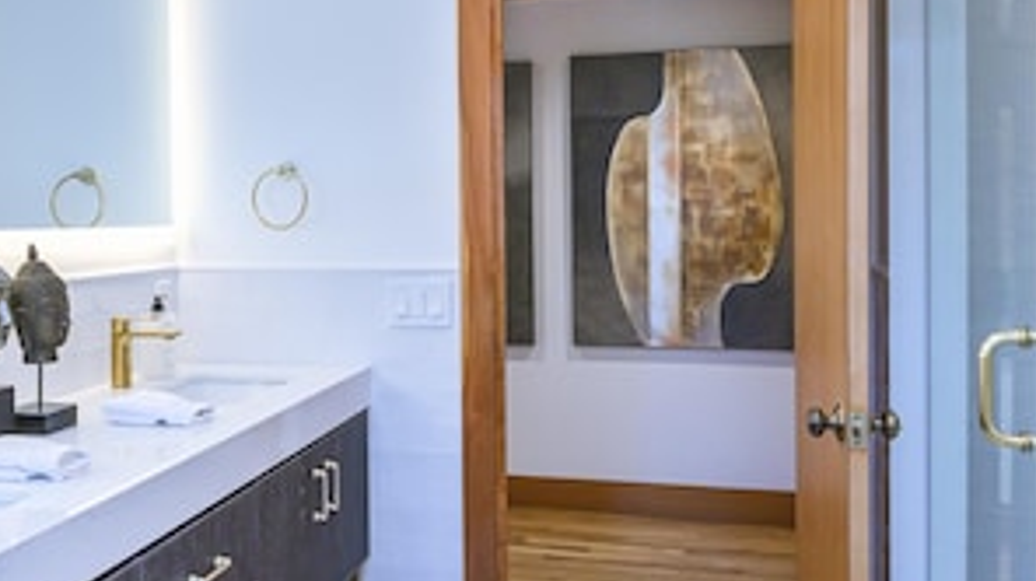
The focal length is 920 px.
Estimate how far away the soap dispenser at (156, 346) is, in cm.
237.3
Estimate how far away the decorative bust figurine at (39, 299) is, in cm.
171.0
